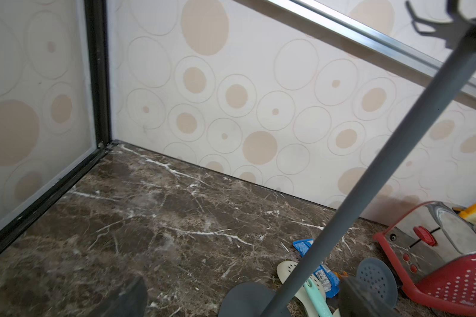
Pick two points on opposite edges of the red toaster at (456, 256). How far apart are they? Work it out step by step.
True size ≈ 19.3 cm
Edge pixels: (425, 305), (474, 229)
Size in pixels = √((474 − 425)² + (305 − 229)²) = 90 px
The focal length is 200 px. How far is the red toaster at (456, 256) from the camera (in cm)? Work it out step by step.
Depth = focal length × true size ÷ size in pixels = 200 × 19.3 ÷ 90 = 42.9 cm
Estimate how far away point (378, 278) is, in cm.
46.3
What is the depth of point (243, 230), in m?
0.474
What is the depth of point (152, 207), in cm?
43.6
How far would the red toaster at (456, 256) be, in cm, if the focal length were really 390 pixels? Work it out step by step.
Depth = focal length × true size ÷ size in pixels = 390 × 19.3 ÷ 90 = 83.6 cm
